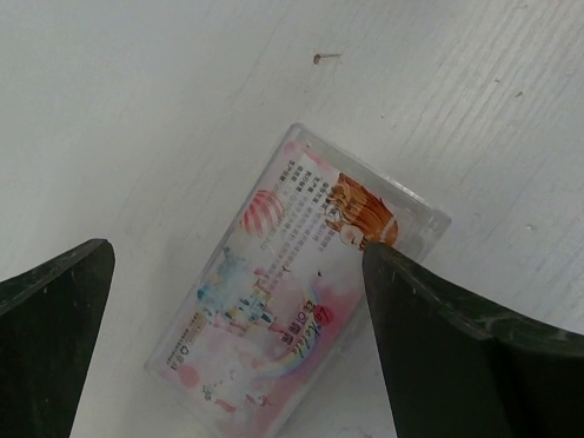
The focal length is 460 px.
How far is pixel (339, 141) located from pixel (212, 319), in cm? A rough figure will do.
9 cm
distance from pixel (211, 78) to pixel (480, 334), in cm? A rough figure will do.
14 cm
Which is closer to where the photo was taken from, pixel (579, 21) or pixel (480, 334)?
pixel (480, 334)
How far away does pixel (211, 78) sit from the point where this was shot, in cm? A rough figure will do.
18 cm
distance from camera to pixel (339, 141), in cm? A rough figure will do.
17 cm
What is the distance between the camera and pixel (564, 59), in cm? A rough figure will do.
15 cm
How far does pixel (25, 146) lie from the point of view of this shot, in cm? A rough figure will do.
21 cm
